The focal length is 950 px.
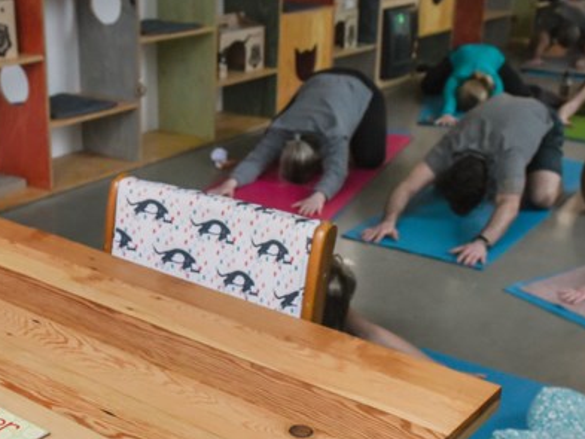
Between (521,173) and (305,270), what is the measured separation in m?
2.53

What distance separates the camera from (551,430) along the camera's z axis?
2352 mm

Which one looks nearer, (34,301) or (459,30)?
(34,301)

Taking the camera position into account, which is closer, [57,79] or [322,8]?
[57,79]

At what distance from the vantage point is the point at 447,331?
122 inches

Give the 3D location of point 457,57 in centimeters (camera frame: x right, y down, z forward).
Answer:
(97, -96, 581)

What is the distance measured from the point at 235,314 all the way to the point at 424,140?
13.1 feet

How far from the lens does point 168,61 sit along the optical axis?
16.4 ft

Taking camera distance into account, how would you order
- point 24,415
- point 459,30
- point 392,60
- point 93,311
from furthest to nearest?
point 459,30 → point 392,60 → point 93,311 → point 24,415

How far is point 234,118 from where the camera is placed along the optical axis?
548 centimetres

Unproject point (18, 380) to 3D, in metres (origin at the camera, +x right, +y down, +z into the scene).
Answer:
(-0.36, 0.21, 1.23)

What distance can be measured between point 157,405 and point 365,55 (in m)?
5.15

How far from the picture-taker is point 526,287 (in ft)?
11.4

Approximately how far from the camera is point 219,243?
1.66 meters

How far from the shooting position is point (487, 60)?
5.62m

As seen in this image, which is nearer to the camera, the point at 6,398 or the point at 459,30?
the point at 6,398

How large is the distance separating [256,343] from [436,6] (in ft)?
18.8

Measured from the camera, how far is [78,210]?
3916 mm

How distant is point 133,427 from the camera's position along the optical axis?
1125 millimetres

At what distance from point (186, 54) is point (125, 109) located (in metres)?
0.65

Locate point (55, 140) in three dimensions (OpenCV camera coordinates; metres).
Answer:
(-1.15, -0.38, 4.58)

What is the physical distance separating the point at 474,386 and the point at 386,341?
4.80ft

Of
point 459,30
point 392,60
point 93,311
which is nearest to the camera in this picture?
point 93,311
